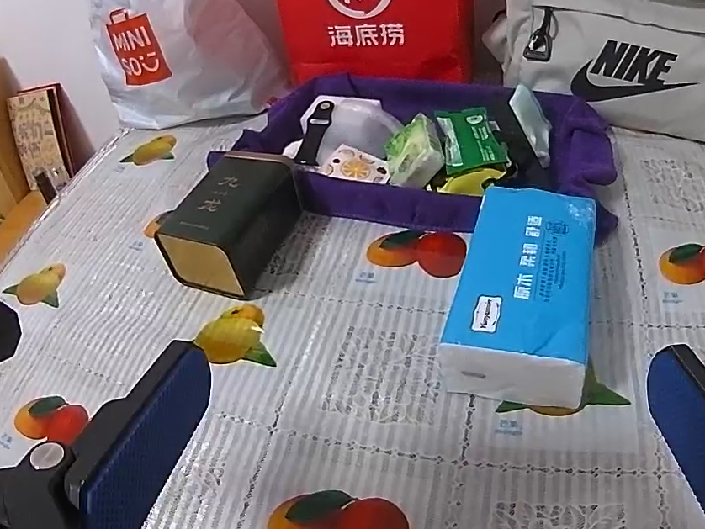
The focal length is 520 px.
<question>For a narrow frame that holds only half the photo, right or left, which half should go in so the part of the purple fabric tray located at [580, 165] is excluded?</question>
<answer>left</answer>
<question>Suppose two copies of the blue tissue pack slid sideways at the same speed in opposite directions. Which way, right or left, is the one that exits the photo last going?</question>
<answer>left</answer>
